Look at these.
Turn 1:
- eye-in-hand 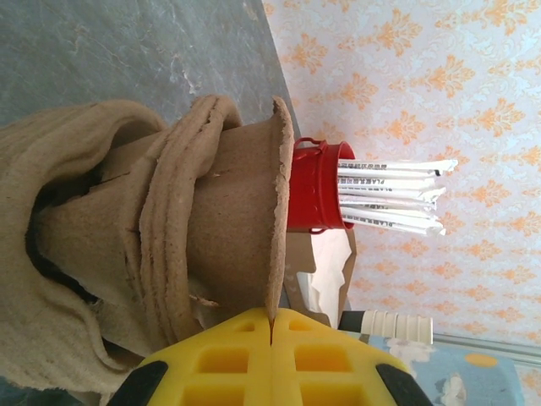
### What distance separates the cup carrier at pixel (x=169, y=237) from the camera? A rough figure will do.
88 mm

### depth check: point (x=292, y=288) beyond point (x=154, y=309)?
Yes

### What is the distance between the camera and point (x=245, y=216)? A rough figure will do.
92 mm

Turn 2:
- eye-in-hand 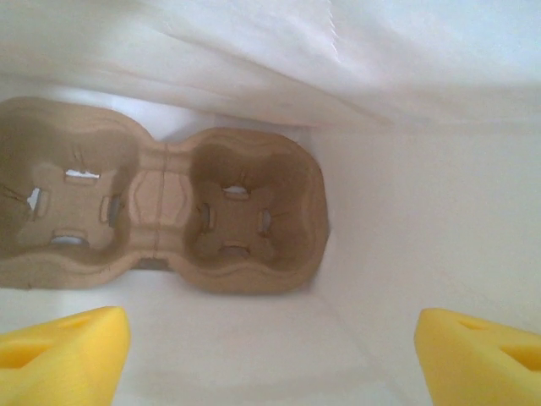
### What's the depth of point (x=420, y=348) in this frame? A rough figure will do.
91 mm

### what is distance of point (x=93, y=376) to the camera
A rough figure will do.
78 mm

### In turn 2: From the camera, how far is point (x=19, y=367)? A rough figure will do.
72 mm

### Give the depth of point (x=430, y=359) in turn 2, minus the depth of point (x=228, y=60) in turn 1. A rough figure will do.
-275 mm

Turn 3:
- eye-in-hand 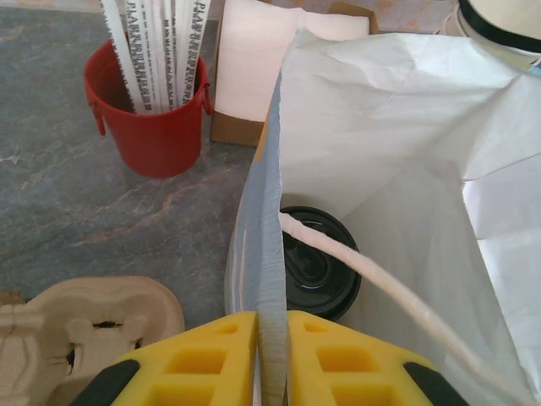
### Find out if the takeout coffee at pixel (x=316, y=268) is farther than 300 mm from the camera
No

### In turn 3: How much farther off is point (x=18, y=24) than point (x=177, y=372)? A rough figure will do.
339 mm

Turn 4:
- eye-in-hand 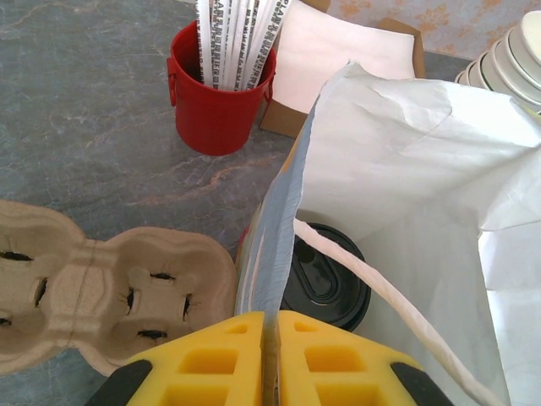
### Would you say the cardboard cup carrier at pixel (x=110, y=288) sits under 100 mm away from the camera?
No

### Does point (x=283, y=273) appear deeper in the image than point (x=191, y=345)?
Yes

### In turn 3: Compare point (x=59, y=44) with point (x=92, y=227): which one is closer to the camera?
Point (x=92, y=227)

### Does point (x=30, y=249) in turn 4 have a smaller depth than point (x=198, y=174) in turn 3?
Yes

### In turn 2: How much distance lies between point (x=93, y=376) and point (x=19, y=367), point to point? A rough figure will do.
15 mm

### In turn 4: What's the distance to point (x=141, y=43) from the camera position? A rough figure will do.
430 mm

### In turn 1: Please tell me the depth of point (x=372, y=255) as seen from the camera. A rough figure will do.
746 mm

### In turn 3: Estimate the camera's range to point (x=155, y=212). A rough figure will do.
354 mm

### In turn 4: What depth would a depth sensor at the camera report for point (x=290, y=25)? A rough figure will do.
446 mm

